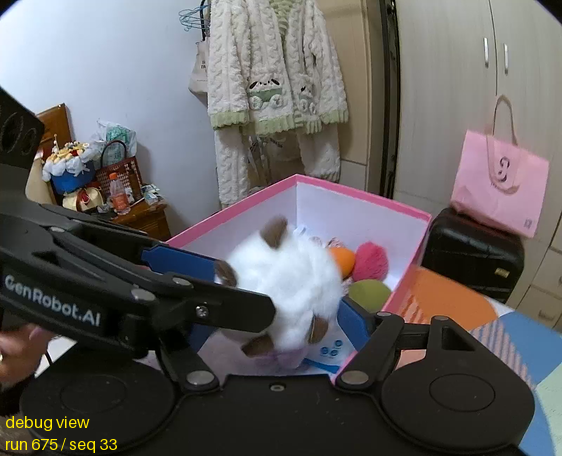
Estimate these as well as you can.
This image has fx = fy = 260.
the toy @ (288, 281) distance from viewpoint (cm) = 12.7
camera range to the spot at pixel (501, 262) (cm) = 55.3
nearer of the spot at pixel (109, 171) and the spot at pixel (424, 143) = spot at pixel (424, 143)
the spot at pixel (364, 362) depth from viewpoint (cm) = 6.3
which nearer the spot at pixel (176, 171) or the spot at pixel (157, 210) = spot at pixel (157, 210)
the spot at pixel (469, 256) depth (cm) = 62.9
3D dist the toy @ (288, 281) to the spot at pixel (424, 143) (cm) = 89.8
